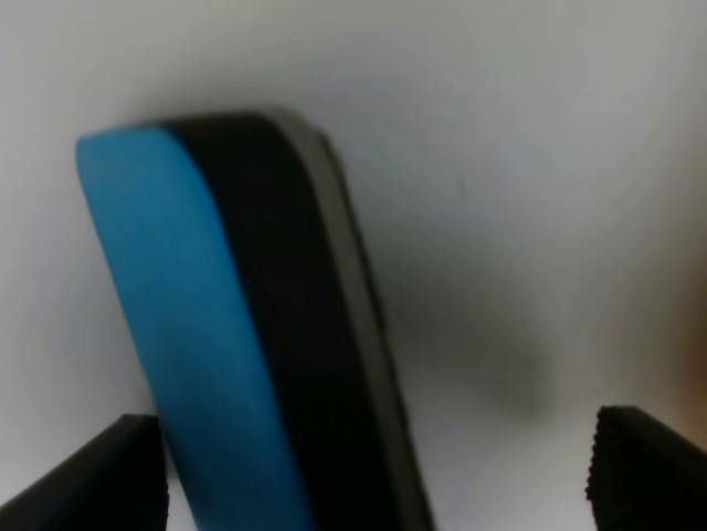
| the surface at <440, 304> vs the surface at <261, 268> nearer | The surface at <261, 268> |
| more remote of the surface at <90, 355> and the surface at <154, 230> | The surface at <90, 355> |
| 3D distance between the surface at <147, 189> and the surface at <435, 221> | 53 millimetres |
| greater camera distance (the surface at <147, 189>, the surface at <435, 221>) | The surface at <435, 221> |
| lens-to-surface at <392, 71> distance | 117 millimetres |
